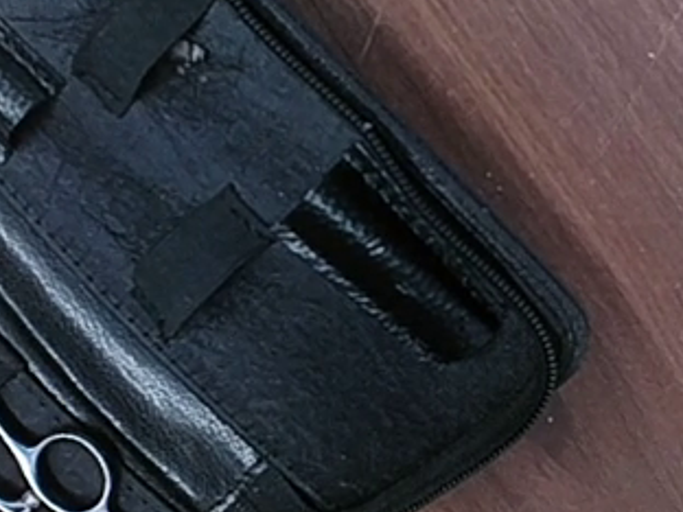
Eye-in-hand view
Pixel (388,25) sits 22.3 centimeters from the camera.
Pixel (423,403) sits 18.3 centimeters from the camera.
Pixel (681,211) sits 23.7 centimeters from the camera.
Pixel (42,384) sits 19.6 centimeters from the camera.
Pixel (381,167) sits 16.3 centimeters from the camera.
Pixel (395,392) sits 18.4 centimeters from the camera.
